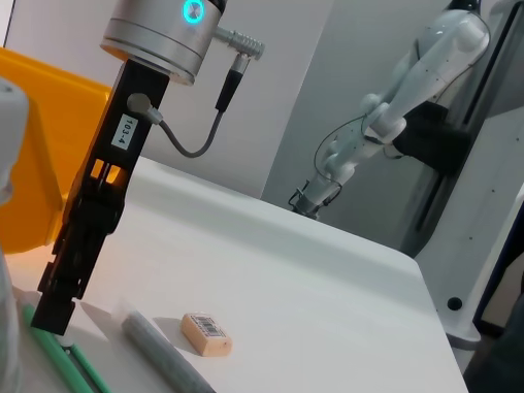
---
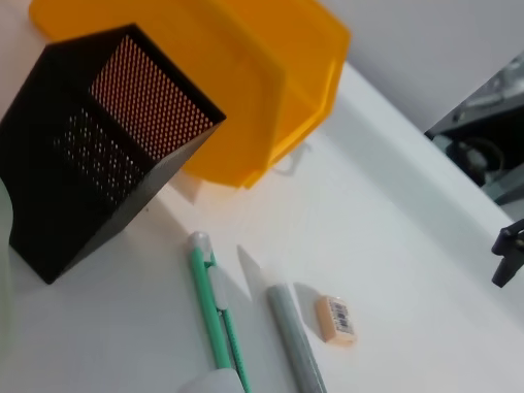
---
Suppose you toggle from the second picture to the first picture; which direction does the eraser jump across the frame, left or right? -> Left
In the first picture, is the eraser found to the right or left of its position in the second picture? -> Left
